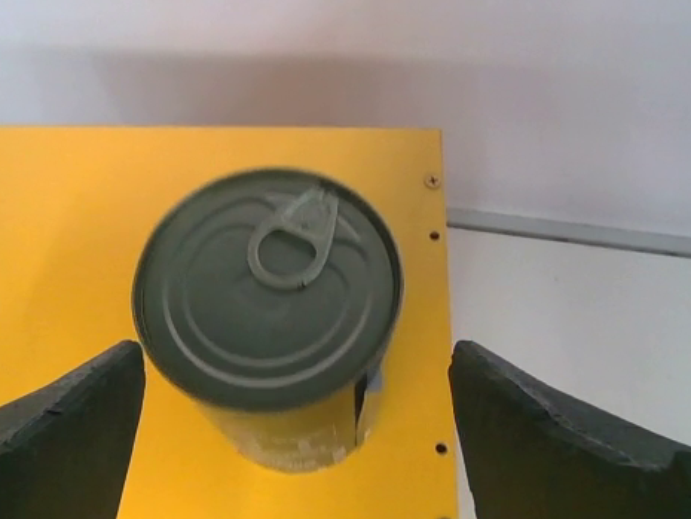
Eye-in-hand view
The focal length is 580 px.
camera to the spot at (308, 443) distance pls
Measure in meters.
0.183 m.
camera to the spot at (497, 127) distance pls
Measure in meters.
0.603 m.
camera to the spot at (657, 156) distance pls
Measure in meters.
0.605 m.
camera to the spot at (409, 55) distance pls
Measure in meters.
0.541 m.
